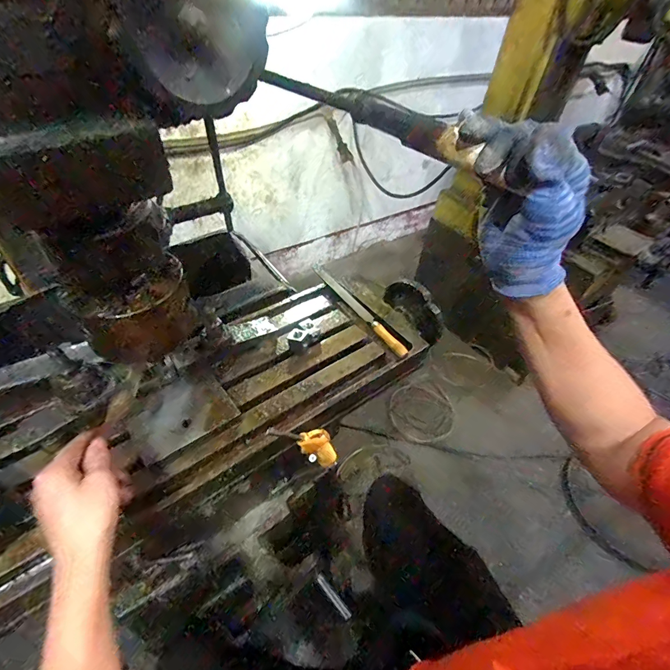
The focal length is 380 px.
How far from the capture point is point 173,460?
474 mm

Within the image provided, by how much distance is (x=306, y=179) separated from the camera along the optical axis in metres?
1.884

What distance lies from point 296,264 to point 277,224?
0.899 feet

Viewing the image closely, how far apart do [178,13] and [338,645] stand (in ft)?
2.388

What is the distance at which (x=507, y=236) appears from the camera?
0.928ft

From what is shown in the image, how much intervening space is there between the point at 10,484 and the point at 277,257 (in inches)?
71.02

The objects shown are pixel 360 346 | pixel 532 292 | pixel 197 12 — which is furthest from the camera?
pixel 360 346

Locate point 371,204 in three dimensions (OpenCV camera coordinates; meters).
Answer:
(0.220, -0.787, 2.309)

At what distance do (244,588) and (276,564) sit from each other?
2.20 inches

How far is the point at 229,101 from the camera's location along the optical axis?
28.8 cm

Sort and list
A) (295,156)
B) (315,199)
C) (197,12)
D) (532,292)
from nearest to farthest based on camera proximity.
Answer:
1. (197,12)
2. (532,292)
3. (295,156)
4. (315,199)

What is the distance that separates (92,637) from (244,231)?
186.1 cm

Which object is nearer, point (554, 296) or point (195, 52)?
point (195, 52)

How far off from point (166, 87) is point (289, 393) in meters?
0.395

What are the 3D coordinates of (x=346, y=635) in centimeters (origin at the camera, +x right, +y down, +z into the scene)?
(1.7, 44.8, 54.2)

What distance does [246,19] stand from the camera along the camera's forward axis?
0.866 feet

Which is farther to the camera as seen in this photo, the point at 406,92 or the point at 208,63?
the point at 406,92

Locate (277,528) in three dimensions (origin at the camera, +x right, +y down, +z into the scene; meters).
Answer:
(-0.094, 0.317, 0.599)

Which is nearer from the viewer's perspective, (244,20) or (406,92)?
(244,20)

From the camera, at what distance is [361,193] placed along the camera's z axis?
2053mm

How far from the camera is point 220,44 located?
0.872ft

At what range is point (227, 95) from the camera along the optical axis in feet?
0.933

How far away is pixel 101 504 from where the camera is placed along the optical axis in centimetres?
32.7
